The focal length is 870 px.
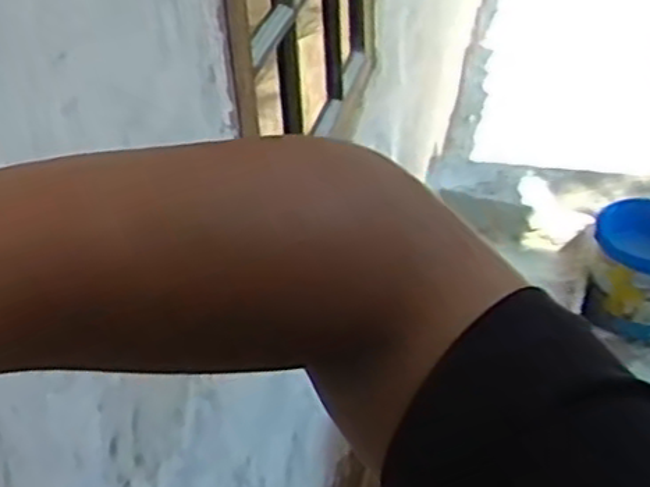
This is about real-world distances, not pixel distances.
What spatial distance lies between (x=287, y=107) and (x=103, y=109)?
52.2 cm

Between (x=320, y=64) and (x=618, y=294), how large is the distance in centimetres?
59.0

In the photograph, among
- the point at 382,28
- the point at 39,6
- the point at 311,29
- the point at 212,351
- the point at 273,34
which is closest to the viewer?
the point at 212,351

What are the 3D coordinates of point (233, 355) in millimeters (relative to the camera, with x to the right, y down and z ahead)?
(-30, 37, 285)

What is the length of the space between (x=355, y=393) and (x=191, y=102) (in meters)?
0.45

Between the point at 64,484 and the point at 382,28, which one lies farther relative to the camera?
the point at 382,28

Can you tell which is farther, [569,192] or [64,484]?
[569,192]

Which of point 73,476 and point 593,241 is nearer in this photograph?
point 73,476

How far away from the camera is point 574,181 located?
1783mm

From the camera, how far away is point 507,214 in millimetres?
1536

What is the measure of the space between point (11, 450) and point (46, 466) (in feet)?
0.18

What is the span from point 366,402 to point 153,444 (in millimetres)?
459

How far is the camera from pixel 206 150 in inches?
11.03

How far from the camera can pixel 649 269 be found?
4.362ft

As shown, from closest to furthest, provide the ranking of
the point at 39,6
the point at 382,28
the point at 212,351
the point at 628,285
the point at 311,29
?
1. the point at 212,351
2. the point at 39,6
3. the point at 311,29
4. the point at 628,285
5. the point at 382,28

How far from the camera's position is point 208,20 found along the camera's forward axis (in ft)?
2.39

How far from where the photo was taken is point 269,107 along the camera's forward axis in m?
1.06

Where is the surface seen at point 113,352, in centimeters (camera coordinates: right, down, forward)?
(-6.7, 3.4, 27.2)

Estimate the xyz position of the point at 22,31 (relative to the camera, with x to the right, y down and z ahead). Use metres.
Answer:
(-0.163, -0.114, 0.464)

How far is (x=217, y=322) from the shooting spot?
0.28 meters

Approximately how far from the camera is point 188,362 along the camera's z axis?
283 mm

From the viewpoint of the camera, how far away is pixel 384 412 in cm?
29.3

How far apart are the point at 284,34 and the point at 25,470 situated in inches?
24.33
